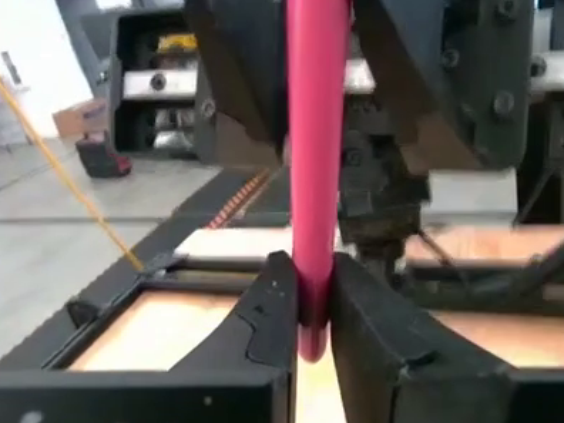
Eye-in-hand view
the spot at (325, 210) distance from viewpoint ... 8 centimetres
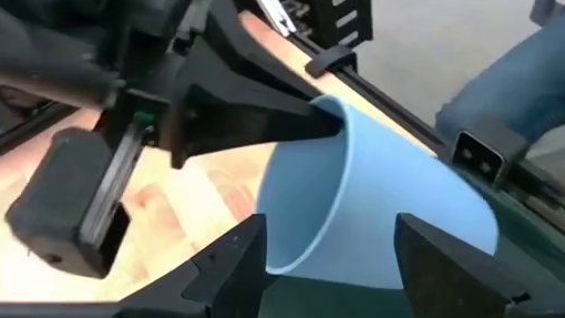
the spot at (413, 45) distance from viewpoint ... 164 centimetres
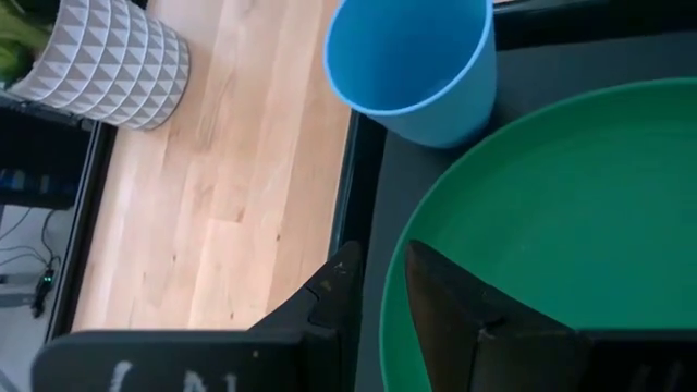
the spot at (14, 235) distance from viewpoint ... 214 centimetres
